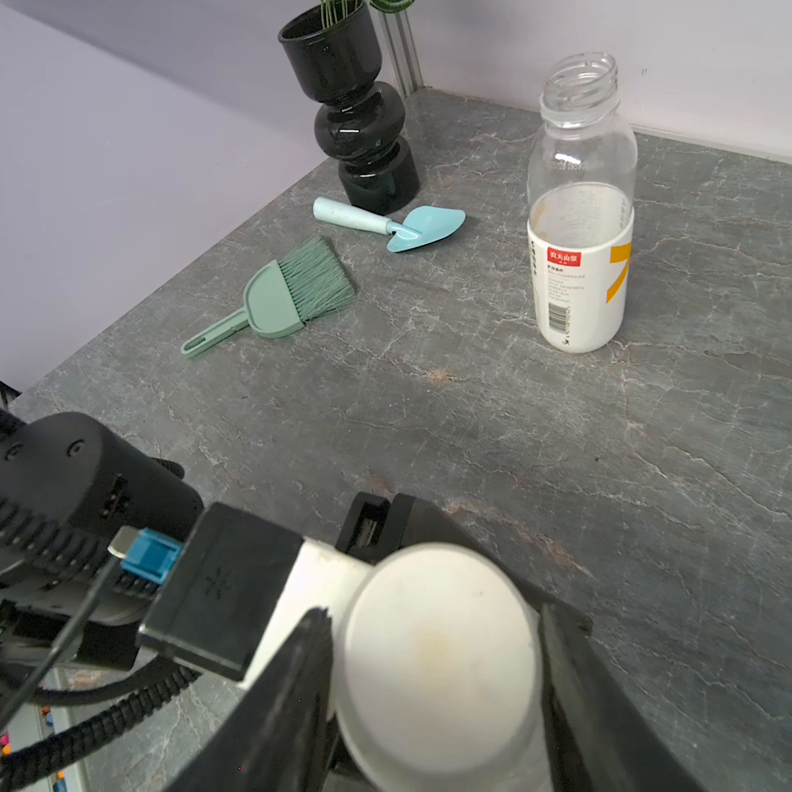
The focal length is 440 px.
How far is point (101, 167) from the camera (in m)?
0.518
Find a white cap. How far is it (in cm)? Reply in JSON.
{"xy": [437, 655], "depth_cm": 8.0}
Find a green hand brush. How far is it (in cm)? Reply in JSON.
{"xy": [301, 287], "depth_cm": 48.8}
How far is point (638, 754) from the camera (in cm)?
6.0
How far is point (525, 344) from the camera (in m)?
0.377
